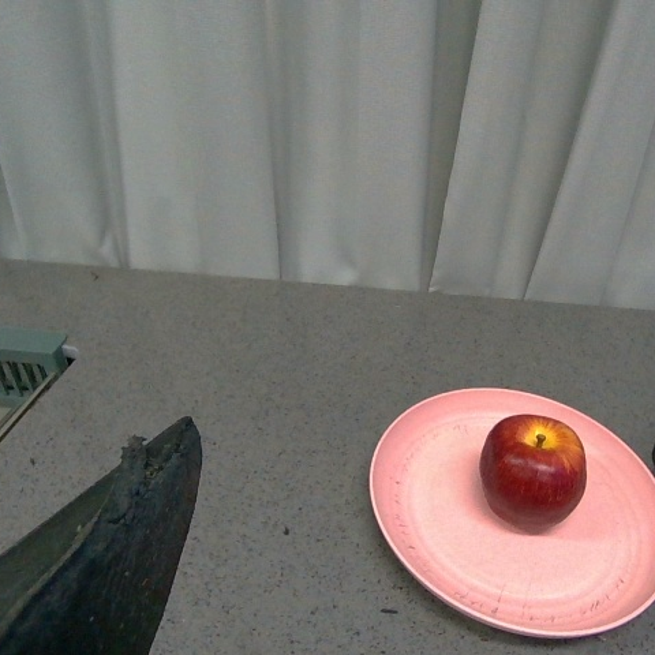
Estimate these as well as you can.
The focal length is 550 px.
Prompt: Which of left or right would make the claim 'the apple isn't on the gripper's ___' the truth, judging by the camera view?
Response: Left.

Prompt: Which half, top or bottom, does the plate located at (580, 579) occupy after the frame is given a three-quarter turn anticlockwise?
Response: Bottom.

